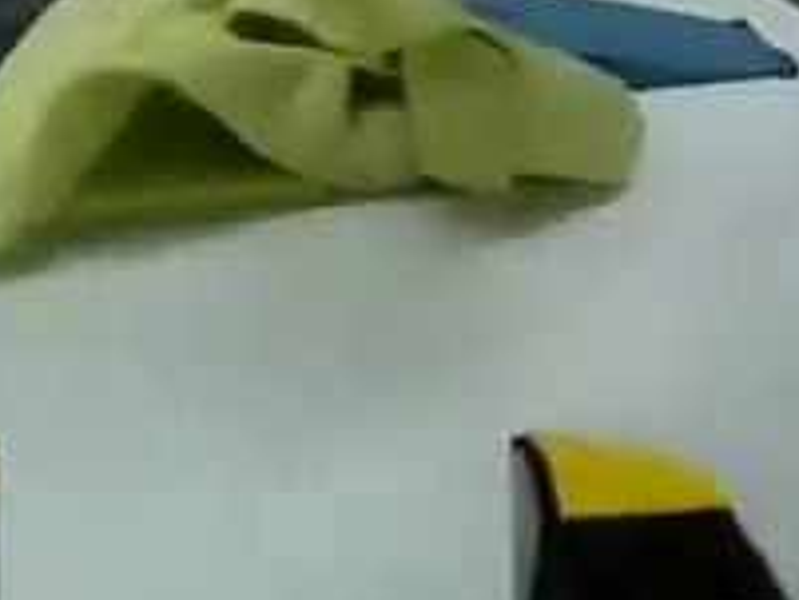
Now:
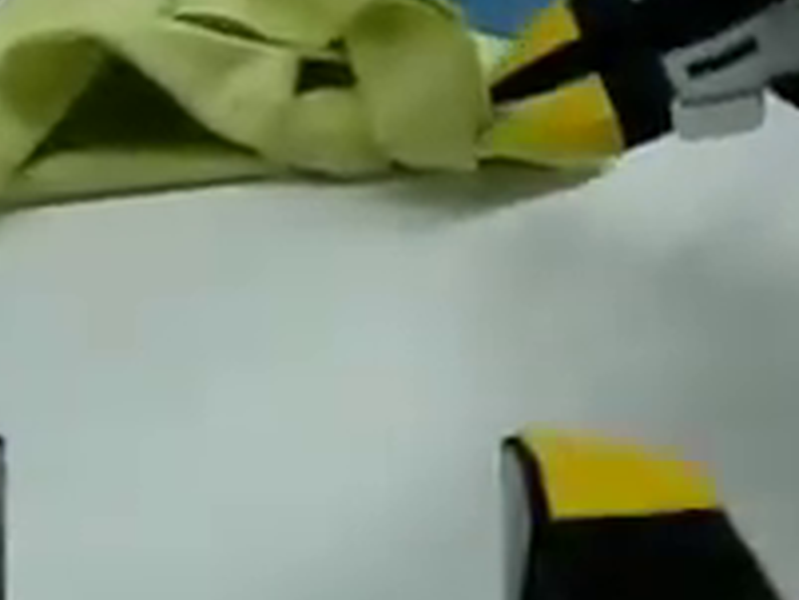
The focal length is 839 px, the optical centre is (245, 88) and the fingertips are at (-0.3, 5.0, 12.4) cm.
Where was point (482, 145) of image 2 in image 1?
[518, 162]
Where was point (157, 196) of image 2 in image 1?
[204, 220]
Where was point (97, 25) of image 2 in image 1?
[138, 46]
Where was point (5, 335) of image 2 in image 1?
[56, 357]
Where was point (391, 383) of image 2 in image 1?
[427, 402]
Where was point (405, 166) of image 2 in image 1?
[444, 185]
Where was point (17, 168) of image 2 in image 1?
[66, 191]
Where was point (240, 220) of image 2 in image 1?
[286, 243]
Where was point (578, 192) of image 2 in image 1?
[606, 208]
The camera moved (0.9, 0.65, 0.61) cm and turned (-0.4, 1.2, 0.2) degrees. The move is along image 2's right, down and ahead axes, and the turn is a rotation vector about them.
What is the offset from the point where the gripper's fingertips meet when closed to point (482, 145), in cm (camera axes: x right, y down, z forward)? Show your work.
Match in image 1: (518, 162)
Lens distortion: too large to triangulate
Depth ≈ 31.2 cm
Right of the camera ≈ 9.1 cm
Down from the camera ≈ 2.2 cm
From the fingertips = (right, down, depth) − fingertips = (9.1, 2.2, 31.2) − (-0.3, 5.0, 12.4) = (9.4, -2.8, 18.8) cm
Between the fingers? no
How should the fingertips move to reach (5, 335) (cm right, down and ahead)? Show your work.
Match in image 1: (56, 357)
Lens distortion: too large to triangulate
Depth ≈ 21.8 cm
Right of the camera ≈ -6.6 cm
Down from the camera ≈ 6.8 cm
From the fingertips = (right, down, depth) − fingertips = (-6.6, 6.8, 21.8) − (-0.3, 5.0, 12.4) = (-6.3, 1.8, 9.4) cm
Between the fingers? no
